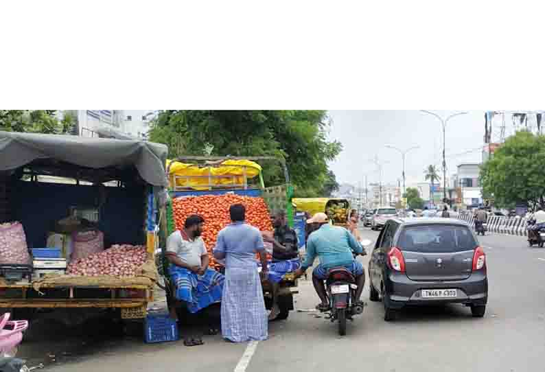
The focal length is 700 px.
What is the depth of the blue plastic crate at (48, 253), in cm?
848.4
